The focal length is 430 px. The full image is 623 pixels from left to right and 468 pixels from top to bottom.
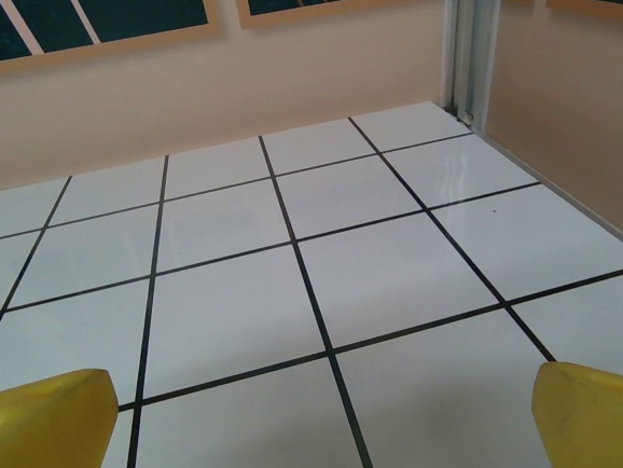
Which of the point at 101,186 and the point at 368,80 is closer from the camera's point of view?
the point at 101,186

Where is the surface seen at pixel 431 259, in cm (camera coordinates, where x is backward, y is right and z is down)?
(-27.1, 7.6, 1.6)

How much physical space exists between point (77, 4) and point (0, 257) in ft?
0.78

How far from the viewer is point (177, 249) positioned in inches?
12.30

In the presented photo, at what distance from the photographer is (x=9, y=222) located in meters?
0.38

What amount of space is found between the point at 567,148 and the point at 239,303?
1.019 feet

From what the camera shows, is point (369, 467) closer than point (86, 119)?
Yes

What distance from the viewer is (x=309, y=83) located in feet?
1.54

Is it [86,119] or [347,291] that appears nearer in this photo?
[347,291]

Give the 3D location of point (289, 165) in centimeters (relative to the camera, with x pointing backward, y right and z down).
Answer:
(-39.8, -2.1, -6.4)

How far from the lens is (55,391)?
0.08 meters

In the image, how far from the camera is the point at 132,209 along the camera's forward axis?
14.45 inches

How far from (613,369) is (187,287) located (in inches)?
9.38

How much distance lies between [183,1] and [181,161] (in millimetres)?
152

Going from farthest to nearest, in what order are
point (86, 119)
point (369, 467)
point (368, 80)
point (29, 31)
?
point (368, 80), point (86, 119), point (29, 31), point (369, 467)

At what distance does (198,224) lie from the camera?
335 millimetres

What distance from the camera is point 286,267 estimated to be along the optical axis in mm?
282

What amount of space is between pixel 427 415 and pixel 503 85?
37.8cm

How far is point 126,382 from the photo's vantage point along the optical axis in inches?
8.80

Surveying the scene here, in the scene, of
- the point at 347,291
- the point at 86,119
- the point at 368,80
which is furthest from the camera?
the point at 368,80

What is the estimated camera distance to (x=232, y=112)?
465 mm

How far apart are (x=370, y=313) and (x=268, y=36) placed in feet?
1.07

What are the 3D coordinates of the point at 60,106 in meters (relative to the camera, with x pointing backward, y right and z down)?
(-0.428, -0.254, -0.130)
